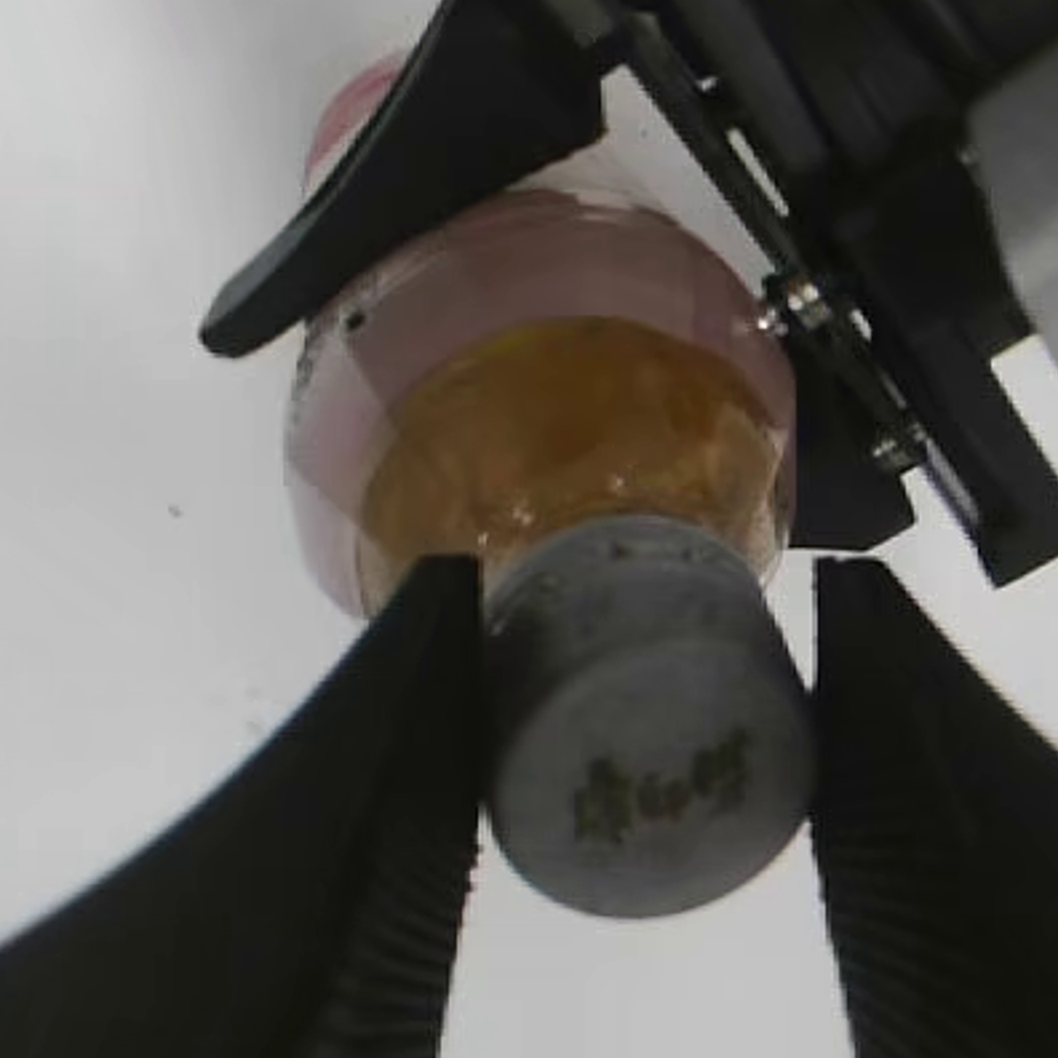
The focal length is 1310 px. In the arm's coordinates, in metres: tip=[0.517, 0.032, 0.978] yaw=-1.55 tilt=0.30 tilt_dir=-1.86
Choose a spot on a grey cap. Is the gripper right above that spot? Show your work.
Grey cap: pixel (647, 738)
Spot straight below the gripper: (653, 668)
Error right in the image ≈ -0.005 m
Error up in the image ≈ 0.007 m, after correcting for the viewing angle (in raw pixels, the point is below the landing spot)
Image right, in the arm's axes = (cos(yaw), sin(yaw)) = (cos(-1.55), sin(-1.55)) = (0.021, -1.000)
Image up, in the arm's axes = (-sin(yaw), cos(yaw)) = (1.000, 0.021)
Move = error right × image right + error up × image up = -0.005 × (0.021, -1.000) + 0.007 × (1.000, 0.021) = (0.007, 0.005) m
New position = tip + move = (0.517, 0.032) + (0.007, 0.005) = (0.524, 0.037) m
Distance to move = √(0.007² + 0.005²) = 0.009 m
Lined up (within 0.02 m)? 0.009 < 0.02, so yes
